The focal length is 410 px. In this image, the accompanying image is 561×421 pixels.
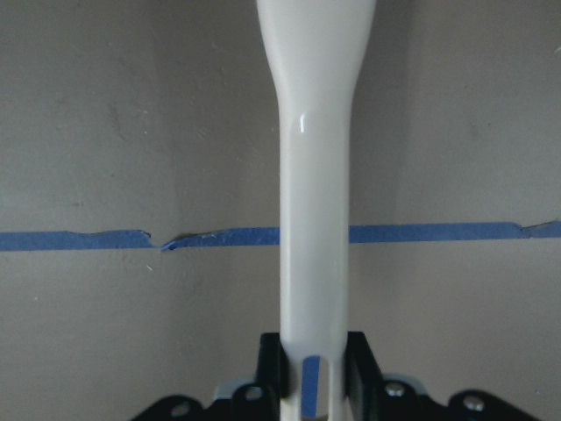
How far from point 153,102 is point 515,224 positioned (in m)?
0.188

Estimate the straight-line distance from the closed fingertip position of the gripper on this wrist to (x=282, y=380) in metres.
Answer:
0.023

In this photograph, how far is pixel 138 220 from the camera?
0.194m

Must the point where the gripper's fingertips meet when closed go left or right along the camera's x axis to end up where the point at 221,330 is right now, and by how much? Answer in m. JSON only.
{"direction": "left", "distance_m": 0.045}

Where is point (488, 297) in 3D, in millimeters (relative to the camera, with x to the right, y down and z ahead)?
(116, 48, 227)

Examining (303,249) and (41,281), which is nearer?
(303,249)

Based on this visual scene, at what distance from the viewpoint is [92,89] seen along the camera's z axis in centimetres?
17.0

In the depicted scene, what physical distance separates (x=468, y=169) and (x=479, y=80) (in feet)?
0.136

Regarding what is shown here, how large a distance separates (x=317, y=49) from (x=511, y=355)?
0.221 m

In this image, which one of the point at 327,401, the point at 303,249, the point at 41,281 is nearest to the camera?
the point at 303,249

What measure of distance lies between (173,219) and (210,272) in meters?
0.034

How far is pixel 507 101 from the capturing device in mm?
185

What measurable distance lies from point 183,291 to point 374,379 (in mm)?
119

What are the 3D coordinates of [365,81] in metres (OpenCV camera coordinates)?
(0.036, -0.057, 0.177)

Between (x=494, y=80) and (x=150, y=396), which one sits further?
(x=150, y=396)

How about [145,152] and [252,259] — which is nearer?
[145,152]

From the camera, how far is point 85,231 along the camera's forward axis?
7.64 inches

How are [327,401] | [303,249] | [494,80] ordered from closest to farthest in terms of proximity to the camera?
[303,249] → [327,401] → [494,80]

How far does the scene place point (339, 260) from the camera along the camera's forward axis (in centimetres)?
13.6

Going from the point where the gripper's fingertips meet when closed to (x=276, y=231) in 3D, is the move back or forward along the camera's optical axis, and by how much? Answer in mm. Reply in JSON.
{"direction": "forward", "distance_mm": 41}

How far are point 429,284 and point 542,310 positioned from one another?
74 millimetres

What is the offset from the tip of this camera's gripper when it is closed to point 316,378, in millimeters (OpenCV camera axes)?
(2, 12, 10)

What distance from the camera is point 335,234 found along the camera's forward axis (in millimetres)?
135

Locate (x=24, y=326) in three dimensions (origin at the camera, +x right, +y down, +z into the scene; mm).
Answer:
(-134, 60, 211)

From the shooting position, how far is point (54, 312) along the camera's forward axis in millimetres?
210

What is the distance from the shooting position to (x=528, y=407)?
26.3cm

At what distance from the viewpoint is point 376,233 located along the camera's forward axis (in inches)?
8.11
